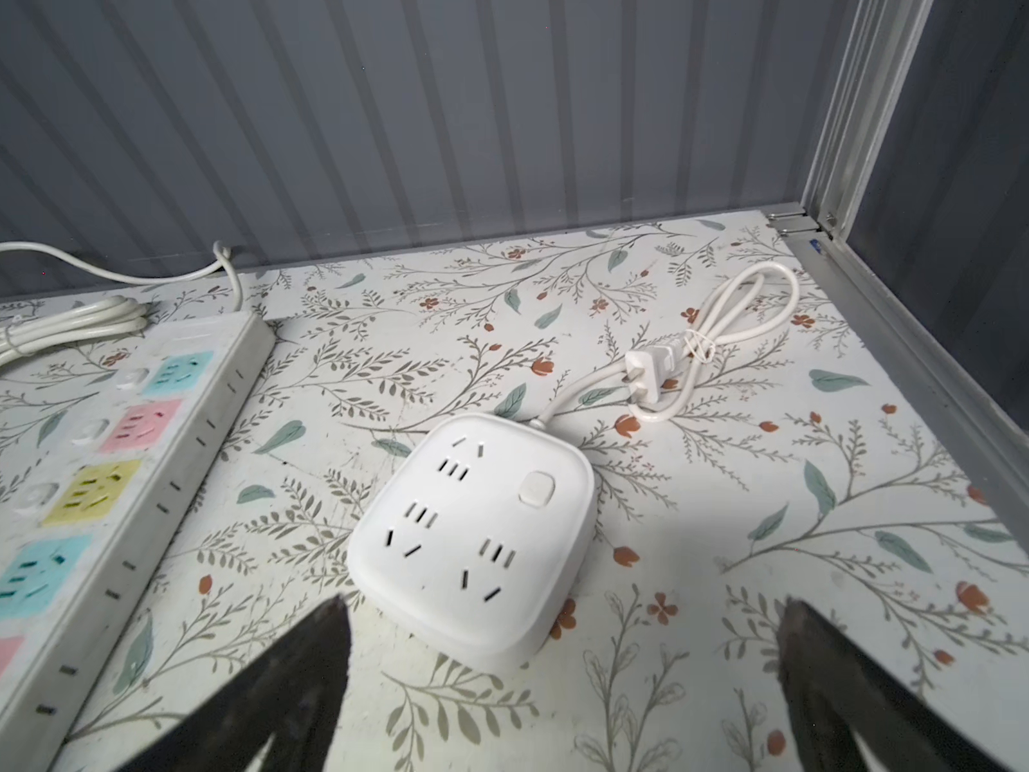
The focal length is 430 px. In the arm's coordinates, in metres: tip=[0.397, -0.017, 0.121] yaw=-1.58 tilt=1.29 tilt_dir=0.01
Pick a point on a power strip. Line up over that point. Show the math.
Power strip: at (74, 540)
Where the gripper would land: (580, 730)
Offset right in the picture ≈ -0.247 m
Offset up in the picture ≈ 0.073 m
Picture right, in the arm's axes = (cos(yaw), sin(yaw)) = (cos(-1.58), sin(-1.58)) = (-0.009, -1.000)
Picture up, in the arm's axes = (-sin(yaw), cos(yaw)) = (1.000, -0.009)
Move = offset right × picture right + offset up × picture up = -0.247 × (-0.009, -1.000) + 0.073 × (1.000, -0.009) = (0.075, 0.246) m
Target = tip + move = (0.397, -0.017) + (0.075, 0.246) = (0.472, 0.229) m
Distance to move = √(0.075² + 0.246²) = 0.257 m
Lined up to begin with (within 0.02 m)? 0.257 ≥ 0.02, so no
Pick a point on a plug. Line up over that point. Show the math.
Plug: at (649, 363)
Where the gripper would land: (580, 730)
Offset right in the picture ≈ 0.047 m
Offset up in the picture ≈ 0.150 m
Picture right, in the arm's axes = (cos(yaw), sin(yaw)) = (cos(-1.58), sin(-1.58)) = (-0.009, -1.000)
Picture up, in the arm's axes = (-sin(yaw), cos(yaw)) = (1.000, -0.009)
Move = offset right × picture right + offset up × picture up = 0.047 × (-0.009, -1.000) + 0.150 × (1.000, -0.009) = (0.150, -0.048) m
Target = tip + move = (0.397, -0.017) + (0.150, -0.048) = (0.547, -0.065) m
Distance to move = √(0.150² + (-0.048)²) = 0.157 m
Lined up to begin with (within 0.02 m)? 0.157 ≥ 0.02, so no
